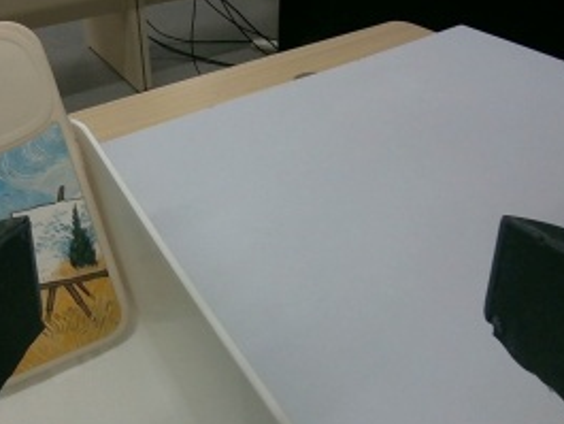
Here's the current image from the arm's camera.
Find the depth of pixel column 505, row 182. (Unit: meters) Pixel column 505, row 182 sits about 0.402 metres away.
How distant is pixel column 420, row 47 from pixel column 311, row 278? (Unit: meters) 0.411 metres
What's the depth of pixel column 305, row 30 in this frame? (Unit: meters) It's roughly 1.513 metres from the lens.
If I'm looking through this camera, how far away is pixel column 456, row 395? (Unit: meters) About 0.251 metres from the camera.
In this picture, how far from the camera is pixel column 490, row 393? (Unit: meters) 0.255 metres.
